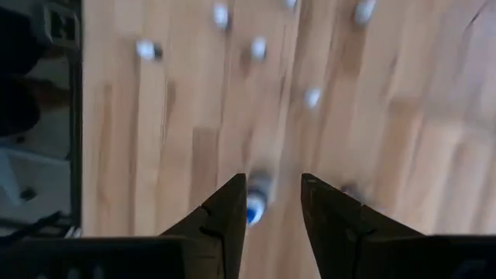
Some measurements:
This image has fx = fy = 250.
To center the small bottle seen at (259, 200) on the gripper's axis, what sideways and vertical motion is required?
0.003 m left, 0.107 m down
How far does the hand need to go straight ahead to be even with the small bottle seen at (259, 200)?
about 0.145 m
